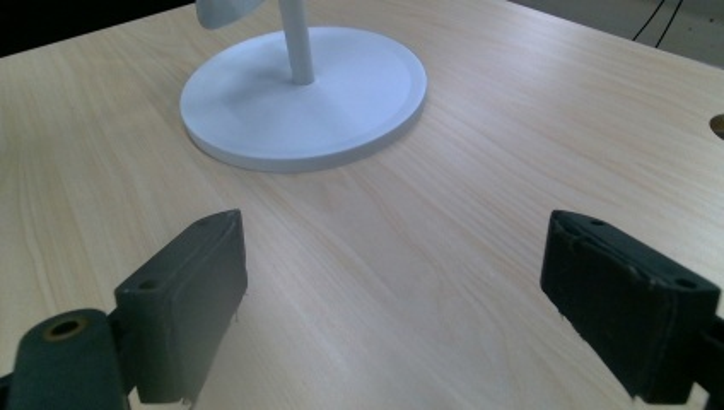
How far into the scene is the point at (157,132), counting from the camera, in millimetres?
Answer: Somewhere near 296 millimetres.
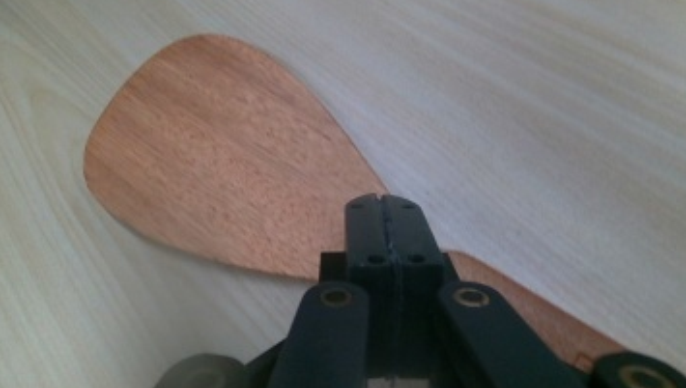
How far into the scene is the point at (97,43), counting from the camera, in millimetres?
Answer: Somewhere near 180 millimetres.
